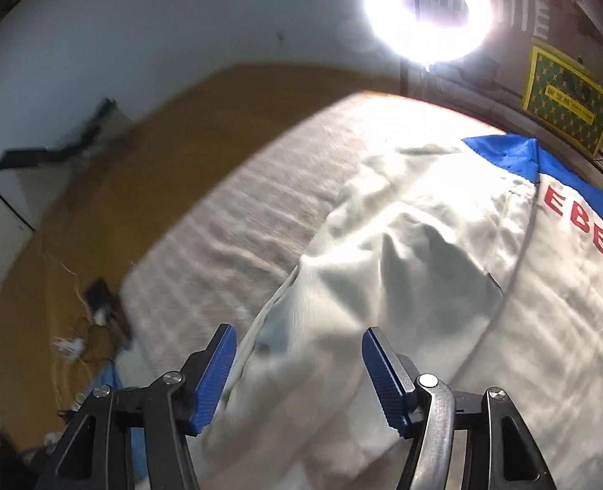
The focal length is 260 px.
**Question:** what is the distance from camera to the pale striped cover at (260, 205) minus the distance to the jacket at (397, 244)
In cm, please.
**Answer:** How much farther the pale striped cover at (260, 205) is than the jacket at (397, 244) from the camera: 14.2 cm.

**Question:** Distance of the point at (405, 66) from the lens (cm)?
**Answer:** From the lens, the point at (405, 66) is about 74.4 cm away.

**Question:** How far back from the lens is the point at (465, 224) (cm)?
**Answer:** Measured from the camera, the point at (465, 224) is 18.8 cm away.

